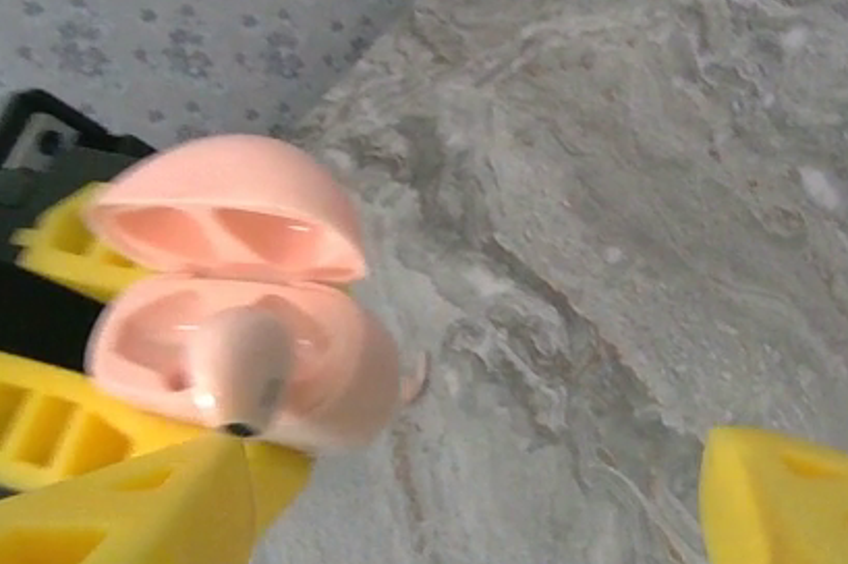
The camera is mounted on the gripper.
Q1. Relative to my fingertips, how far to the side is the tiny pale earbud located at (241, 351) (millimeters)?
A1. 29 mm left

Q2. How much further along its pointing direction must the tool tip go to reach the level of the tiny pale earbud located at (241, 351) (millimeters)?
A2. 10 mm

